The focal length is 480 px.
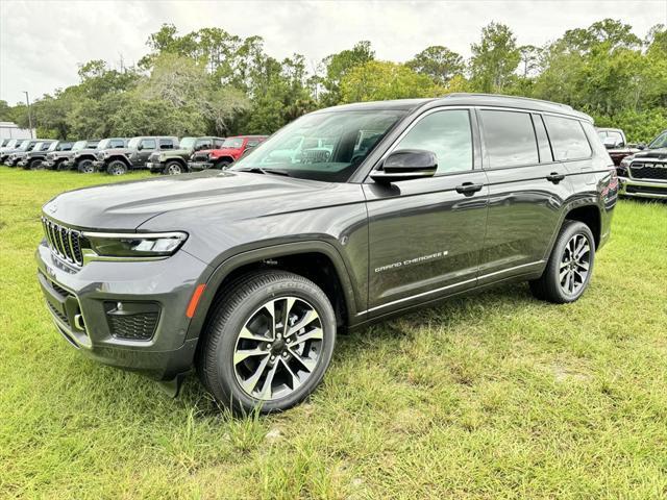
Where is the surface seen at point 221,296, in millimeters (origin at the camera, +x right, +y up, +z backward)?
(-570, -236, -2439)

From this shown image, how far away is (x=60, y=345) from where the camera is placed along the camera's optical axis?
332 cm

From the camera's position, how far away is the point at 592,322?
3.85 m

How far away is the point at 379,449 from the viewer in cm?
230

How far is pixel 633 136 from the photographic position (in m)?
24.1

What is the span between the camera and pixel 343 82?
4091 cm

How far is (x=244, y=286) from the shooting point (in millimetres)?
2432

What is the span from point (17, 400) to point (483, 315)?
328 cm

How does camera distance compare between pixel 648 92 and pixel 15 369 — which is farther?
pixel 648 92

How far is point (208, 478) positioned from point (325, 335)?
94cm

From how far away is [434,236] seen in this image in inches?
123

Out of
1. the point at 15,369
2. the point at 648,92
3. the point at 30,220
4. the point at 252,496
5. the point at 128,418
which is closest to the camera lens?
the point at 252,496

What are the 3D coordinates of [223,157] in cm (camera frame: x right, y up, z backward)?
(-386, 324, -1683)

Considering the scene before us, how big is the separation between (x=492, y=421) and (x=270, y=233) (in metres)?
1.52

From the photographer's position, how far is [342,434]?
240 centimetres

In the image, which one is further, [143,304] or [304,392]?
[304,392]

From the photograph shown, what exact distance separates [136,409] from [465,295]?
2301 mm

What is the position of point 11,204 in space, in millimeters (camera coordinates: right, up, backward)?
(-6692, 944, -9984)

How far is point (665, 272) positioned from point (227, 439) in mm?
5048

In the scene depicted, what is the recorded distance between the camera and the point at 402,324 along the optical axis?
12.4 ft

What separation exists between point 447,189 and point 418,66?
76.3 metres

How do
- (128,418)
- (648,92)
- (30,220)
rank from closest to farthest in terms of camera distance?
(128,418) < (30,220) < (648,92)

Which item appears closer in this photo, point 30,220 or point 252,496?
point 252,496
